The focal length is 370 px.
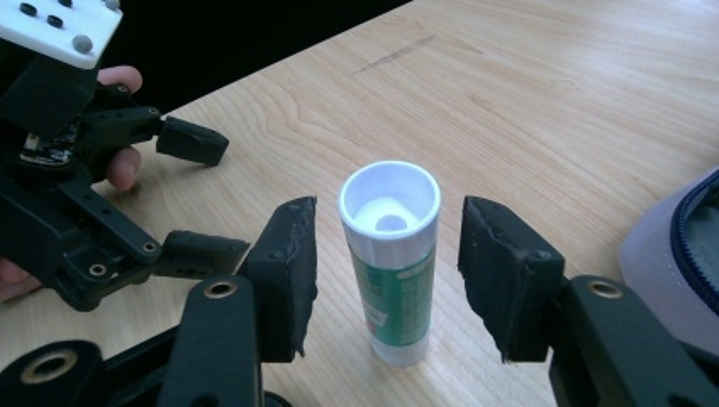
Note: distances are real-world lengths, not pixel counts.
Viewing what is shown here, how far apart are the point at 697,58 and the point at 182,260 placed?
36.7 cm

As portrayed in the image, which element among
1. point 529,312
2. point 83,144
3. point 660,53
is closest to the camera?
point 529,312

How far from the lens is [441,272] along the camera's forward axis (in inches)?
7.11

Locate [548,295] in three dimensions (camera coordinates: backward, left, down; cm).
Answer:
(-7.1, -3.7, 1.8)

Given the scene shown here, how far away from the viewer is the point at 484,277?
8.5cm

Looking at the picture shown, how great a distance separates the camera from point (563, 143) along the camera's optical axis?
22.8 centimetres

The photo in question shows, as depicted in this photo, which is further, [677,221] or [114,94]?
[114,94]

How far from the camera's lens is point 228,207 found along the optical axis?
22.7 centimetres

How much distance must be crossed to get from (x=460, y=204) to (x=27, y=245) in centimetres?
19.4

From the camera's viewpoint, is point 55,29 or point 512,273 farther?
point 55,29

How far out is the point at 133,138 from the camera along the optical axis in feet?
0.710

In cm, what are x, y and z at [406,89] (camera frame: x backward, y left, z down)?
(-28.5, -3.7, -8.8)

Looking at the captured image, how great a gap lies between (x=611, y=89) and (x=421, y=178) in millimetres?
242

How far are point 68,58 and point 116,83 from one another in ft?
0.353

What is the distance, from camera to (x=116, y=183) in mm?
213

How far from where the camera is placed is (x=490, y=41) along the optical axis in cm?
31.7

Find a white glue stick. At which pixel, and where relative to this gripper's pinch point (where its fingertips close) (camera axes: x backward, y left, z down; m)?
(390, 255), offset (0.023, 0.001, 0.006)

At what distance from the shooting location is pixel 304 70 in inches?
12.71
